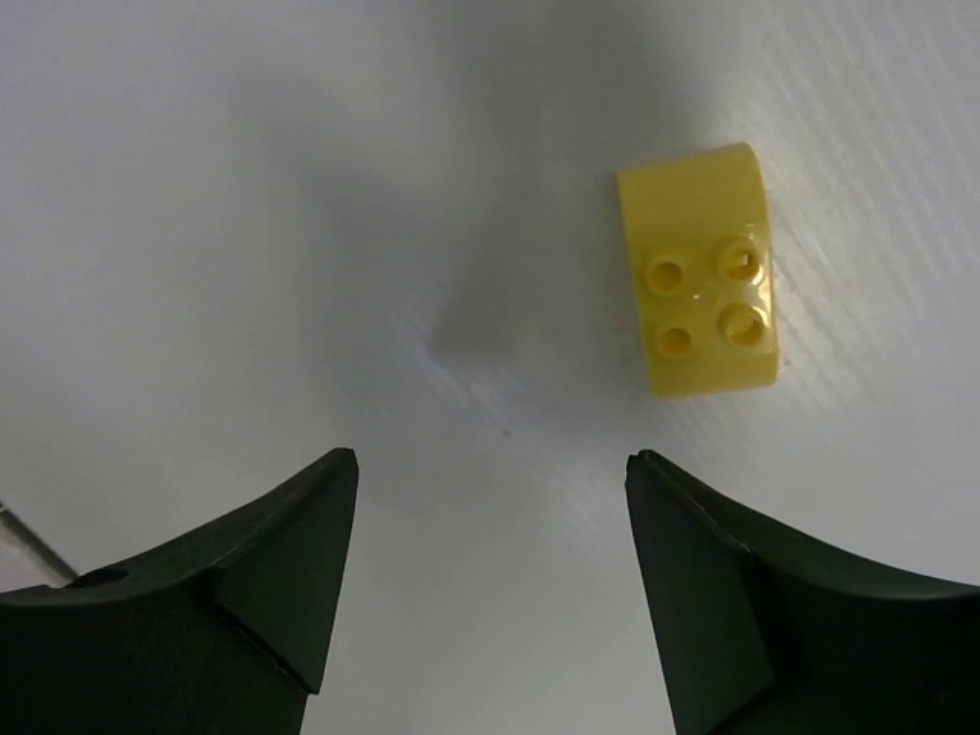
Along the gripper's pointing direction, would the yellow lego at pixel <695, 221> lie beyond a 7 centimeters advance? No.
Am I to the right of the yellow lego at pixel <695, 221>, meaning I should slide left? No.
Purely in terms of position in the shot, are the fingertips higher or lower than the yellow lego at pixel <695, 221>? Lower.
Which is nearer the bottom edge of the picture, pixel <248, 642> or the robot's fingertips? Pixel <248, 642>.
